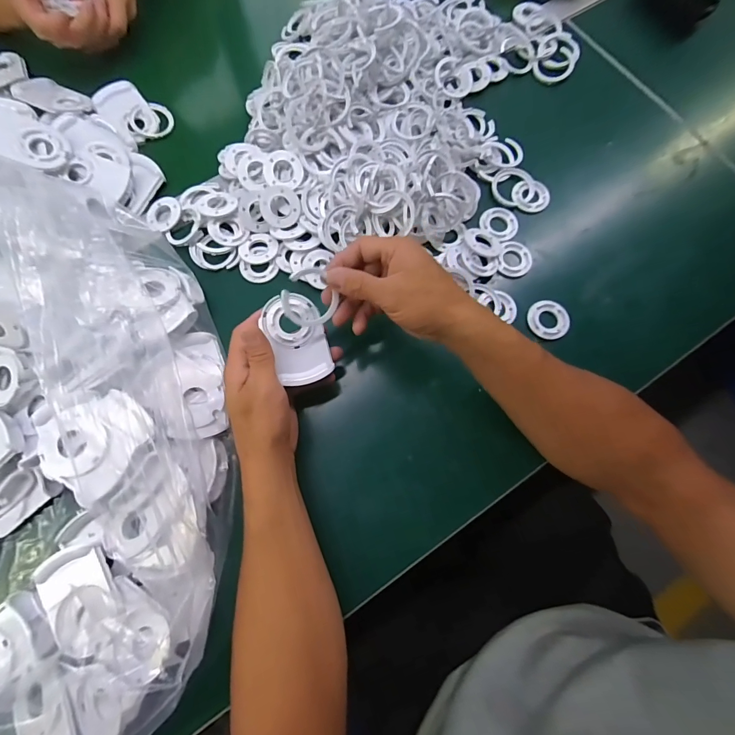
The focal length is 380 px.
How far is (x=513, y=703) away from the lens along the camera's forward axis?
1.079 feet

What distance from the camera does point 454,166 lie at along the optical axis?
1.332 ft

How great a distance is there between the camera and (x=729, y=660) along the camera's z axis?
229 mm

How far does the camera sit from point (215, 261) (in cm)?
42.9

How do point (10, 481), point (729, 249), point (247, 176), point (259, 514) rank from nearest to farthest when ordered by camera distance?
1. point (259, 514)
2. point (10, 481)
3. point (247, 176)
4. point (729, 249)

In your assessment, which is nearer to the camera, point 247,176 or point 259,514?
point 259,514

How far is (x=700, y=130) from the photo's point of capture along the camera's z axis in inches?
37.22

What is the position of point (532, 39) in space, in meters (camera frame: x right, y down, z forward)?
(0.225, -0.448, 0.514)

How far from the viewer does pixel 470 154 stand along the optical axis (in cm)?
43.9

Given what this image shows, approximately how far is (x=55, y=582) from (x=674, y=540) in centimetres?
50.2

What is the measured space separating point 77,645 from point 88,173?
0.47 meters

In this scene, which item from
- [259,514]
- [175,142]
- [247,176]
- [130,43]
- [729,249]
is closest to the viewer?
[259,514]

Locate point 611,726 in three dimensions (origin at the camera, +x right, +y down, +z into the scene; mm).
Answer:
(156, 230, 241)

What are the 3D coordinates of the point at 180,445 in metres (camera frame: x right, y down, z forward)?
(-0.166, 0.069, 0.334)

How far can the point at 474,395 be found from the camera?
380 millimetres

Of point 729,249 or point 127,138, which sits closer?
point 127,138

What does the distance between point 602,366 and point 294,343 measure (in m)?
0.35

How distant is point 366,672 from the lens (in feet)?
1.64

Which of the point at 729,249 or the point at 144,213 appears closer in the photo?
the point at 144,213

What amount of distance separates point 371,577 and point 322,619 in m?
0.07

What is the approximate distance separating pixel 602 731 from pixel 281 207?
1.720ft

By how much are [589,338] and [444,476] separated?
0.24 meters

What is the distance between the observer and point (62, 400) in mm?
329
